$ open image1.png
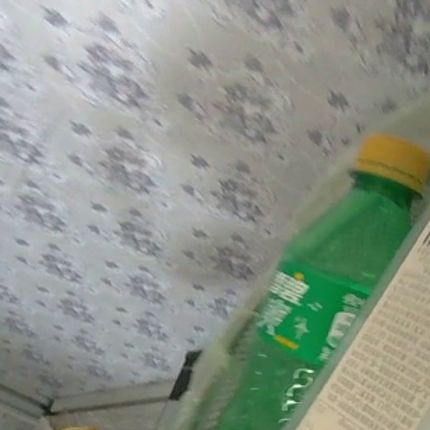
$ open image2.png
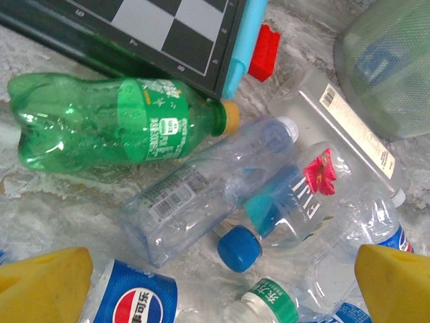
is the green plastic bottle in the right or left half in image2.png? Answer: left
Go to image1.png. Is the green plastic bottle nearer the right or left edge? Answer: right
